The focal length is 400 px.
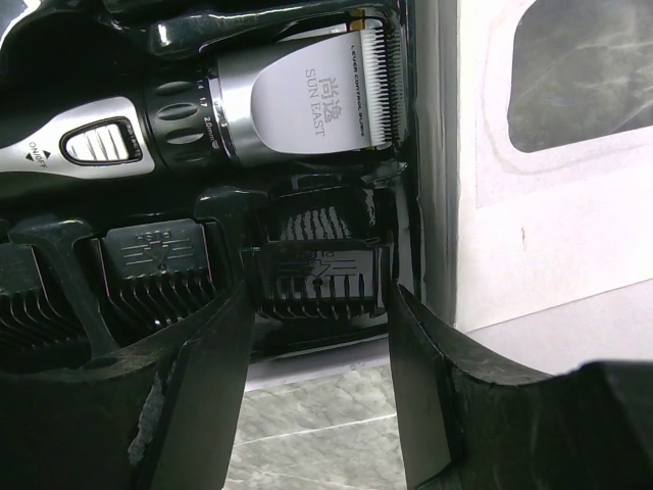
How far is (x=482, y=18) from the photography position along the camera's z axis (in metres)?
0.11

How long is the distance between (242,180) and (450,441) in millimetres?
102

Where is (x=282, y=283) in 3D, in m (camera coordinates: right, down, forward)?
(-0.018, 0.014, 0.139)

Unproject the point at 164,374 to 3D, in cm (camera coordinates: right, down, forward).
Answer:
(-3.0, 2.3, 7.1)

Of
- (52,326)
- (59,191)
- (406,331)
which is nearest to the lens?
(406,331)

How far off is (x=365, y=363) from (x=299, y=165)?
8.2cm

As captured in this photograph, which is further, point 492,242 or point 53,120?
point 492,242

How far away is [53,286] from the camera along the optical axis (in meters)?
0.14

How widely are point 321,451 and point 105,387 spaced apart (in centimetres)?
25.9

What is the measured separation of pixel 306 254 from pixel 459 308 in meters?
0.07

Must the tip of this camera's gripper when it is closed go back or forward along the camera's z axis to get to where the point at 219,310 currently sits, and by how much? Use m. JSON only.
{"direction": "back", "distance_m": 0.038}

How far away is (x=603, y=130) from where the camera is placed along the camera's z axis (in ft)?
0.63

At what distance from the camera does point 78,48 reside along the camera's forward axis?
0.12 meters

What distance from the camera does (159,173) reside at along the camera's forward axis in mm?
130

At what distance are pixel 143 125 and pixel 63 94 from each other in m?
0.02

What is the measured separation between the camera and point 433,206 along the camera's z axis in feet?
0.46

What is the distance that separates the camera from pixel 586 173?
0.462ft

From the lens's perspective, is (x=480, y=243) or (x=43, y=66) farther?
(x=480, y=243)

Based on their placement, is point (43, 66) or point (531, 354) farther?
point (531, 354)

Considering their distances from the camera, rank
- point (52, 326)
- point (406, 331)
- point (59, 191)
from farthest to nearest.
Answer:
1. point (52, 326)
2. point (59, 191)
3. point (406, 331)

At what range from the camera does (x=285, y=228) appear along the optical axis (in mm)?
146

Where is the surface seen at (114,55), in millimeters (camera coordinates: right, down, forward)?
(-65, -56, 118)

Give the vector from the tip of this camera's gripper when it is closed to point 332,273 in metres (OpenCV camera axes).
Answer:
(0.005, -0.008, -0.013)

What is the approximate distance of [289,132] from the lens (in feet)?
0.43

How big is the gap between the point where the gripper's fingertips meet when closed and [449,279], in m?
0.05

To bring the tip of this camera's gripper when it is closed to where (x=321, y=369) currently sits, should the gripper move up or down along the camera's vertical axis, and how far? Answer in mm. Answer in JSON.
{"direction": "down", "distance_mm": 32}

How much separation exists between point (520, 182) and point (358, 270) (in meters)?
0.06
